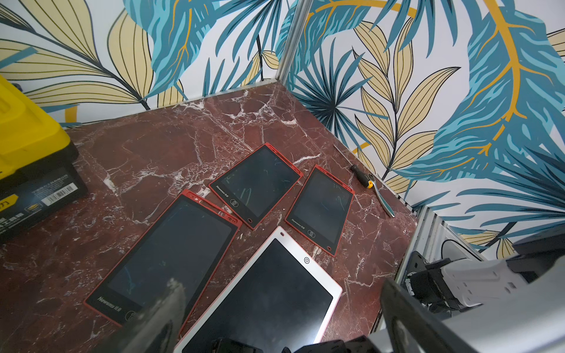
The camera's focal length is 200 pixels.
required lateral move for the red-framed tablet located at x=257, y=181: Left
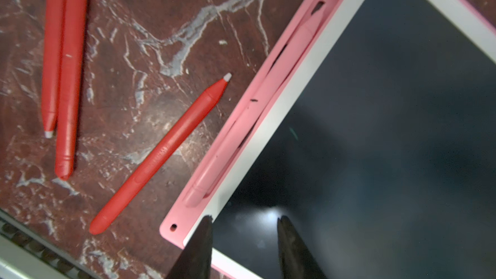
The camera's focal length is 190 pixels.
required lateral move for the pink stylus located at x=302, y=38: Right
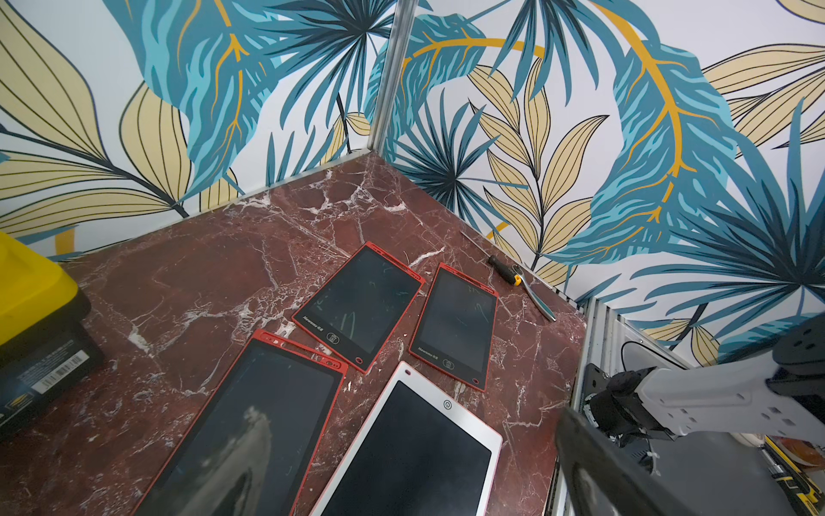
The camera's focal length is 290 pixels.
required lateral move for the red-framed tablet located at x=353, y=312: Left
